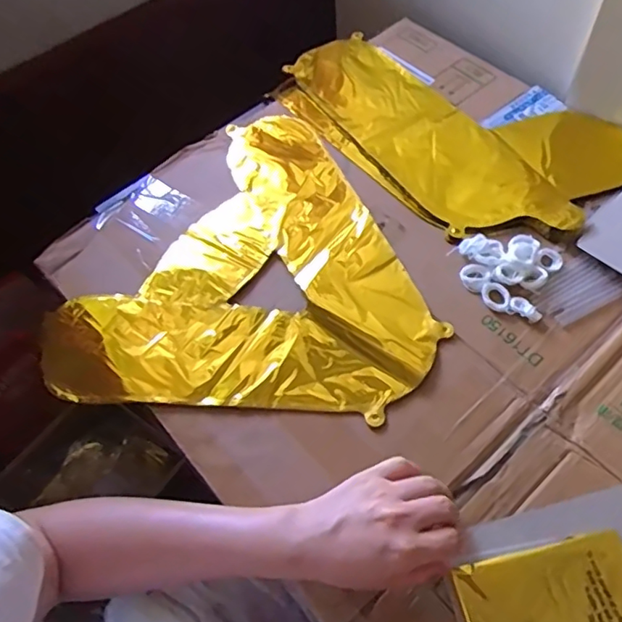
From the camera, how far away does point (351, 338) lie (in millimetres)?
522

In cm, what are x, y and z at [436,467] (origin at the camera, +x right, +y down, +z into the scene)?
(10.4, 12.9, 46.7)

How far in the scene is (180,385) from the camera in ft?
1.699

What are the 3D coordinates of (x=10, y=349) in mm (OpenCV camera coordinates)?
(-549, 71, 1036)

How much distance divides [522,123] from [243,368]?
1.439 feet

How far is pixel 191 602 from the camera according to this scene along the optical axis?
0.579 meters

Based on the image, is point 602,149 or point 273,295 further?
point 602,149

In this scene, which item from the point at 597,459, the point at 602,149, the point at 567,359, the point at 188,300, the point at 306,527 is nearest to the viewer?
the point at 306,527

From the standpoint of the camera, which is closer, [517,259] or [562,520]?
[562,520]

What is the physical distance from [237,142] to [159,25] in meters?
0.442

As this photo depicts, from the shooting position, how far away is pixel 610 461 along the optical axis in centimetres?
45.6

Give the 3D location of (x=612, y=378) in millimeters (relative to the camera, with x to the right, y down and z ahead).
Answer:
(262, 58, 493)

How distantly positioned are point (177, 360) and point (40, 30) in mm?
661

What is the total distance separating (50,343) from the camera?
0.562m

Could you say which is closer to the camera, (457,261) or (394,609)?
(394,609)

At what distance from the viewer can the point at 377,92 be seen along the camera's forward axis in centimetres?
70.0

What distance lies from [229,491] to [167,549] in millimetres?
85

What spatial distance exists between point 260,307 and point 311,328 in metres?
0.058

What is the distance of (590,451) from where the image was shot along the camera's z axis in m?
0.461

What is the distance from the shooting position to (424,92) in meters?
0.694

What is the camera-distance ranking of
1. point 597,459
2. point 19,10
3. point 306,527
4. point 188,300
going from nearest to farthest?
point 306,527 < point 597,459 < point 188,300 < point 19,10

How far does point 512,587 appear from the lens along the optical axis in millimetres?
417

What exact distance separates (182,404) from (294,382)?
10.3cm
